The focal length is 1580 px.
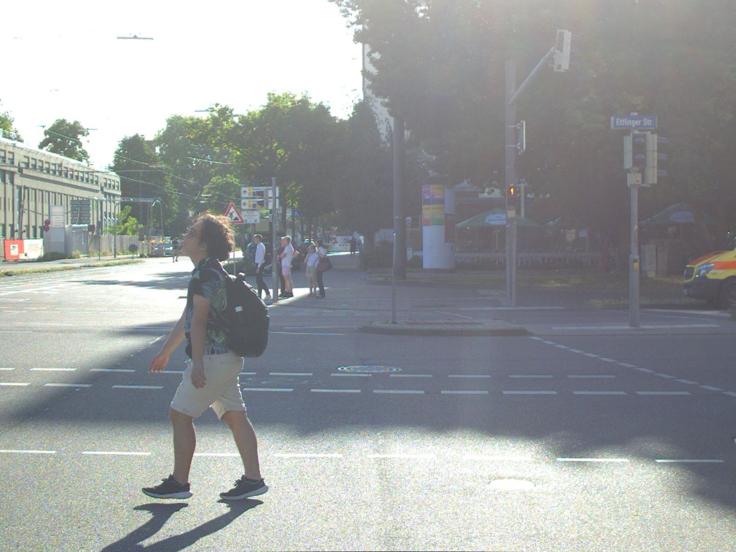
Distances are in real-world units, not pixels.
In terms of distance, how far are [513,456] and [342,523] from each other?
327 cm

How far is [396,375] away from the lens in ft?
60.7

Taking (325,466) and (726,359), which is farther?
(726,359)

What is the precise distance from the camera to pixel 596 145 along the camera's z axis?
145 ft

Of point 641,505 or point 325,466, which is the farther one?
point 325,466

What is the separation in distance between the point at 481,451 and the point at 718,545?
3.81 meters

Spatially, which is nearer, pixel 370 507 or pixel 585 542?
pixel 585 542

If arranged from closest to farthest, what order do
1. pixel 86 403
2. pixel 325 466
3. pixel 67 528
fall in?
1. pixel 67 528
2. pixel 325 466
3. pixel 86 403

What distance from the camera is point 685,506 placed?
31.8 ft

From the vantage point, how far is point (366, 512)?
367 inches

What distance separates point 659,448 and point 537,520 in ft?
11.8

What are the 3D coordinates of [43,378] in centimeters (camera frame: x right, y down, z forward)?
(-358, 113, 1739)

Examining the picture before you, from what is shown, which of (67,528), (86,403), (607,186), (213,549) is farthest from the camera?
(607,186)

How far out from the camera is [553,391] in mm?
16901

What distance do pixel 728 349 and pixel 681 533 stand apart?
13.5m

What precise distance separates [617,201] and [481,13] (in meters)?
7.66

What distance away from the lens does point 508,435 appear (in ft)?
43.1

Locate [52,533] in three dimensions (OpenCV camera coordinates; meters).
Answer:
(-1.71, 1.39, 8.59)

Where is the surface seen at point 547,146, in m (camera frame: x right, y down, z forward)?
(5.36, -3.86, 47.06)

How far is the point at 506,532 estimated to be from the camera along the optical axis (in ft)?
28.9

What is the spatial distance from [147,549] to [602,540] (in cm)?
244

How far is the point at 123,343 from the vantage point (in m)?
22.9

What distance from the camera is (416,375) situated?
18447mm
